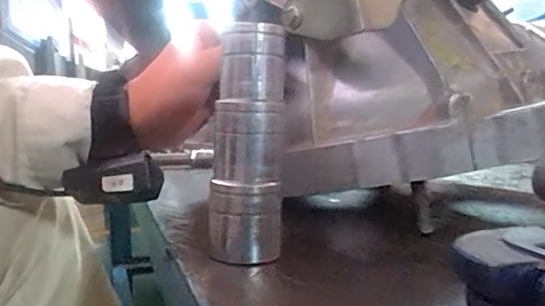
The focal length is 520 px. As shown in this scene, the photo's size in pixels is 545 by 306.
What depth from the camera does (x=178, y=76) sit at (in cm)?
38.7

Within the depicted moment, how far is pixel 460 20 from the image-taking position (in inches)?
15.05

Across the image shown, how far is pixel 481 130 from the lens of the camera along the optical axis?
332 mm

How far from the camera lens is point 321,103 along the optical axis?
380 mm

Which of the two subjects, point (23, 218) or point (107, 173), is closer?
point (107, 173)

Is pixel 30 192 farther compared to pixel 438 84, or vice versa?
pixel 30 192

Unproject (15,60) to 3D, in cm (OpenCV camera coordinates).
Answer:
(-20.3, -7.3, 40.8)

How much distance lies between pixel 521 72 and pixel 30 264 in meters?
0.428

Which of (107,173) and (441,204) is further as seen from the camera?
(107,173)

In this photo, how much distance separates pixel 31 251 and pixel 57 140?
132mm

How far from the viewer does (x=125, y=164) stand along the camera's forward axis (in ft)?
1.256

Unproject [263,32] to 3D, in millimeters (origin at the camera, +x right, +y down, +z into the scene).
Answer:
(-5, -63, 273)

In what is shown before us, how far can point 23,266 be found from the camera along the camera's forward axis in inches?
17.60

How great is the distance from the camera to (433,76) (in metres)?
0.356

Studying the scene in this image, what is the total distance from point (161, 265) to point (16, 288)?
0.445ft

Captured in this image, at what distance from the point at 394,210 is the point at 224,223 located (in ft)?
0.426

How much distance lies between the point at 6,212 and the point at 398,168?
317mm

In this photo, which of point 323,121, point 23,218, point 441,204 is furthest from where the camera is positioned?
point 23,218

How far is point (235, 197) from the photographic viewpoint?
27.9 cm

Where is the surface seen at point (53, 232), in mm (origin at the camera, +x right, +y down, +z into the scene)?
(-197, 72, 464)

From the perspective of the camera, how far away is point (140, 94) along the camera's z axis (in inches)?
15.49

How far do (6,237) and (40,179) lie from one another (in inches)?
2.99

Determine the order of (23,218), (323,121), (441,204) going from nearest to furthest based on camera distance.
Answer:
(441,204) → (323,121) → (23,218)
